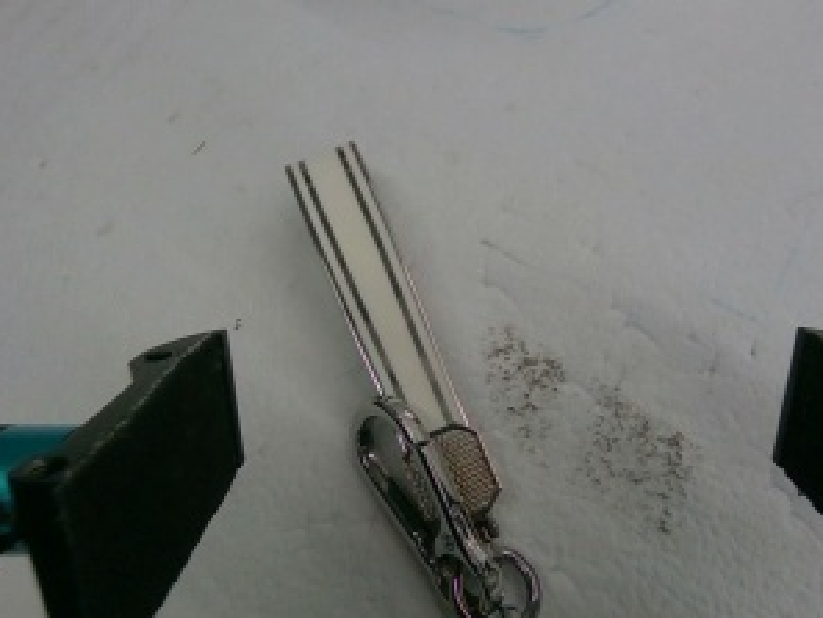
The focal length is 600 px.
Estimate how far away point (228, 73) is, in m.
0.174
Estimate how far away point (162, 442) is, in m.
0.075
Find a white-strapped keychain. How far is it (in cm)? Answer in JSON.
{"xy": [428, 469], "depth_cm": 11.3}
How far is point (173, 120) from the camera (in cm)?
16.8
